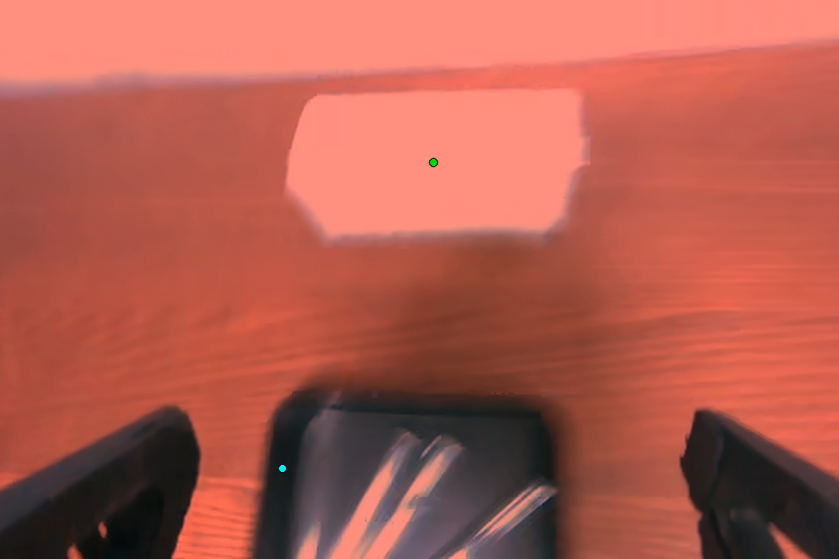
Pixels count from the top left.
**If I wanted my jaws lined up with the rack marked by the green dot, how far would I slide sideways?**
Left: 22 mm

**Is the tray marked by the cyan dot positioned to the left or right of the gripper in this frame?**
Left

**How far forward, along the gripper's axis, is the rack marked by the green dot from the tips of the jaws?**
256 mm

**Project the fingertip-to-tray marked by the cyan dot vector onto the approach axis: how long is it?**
145 mm

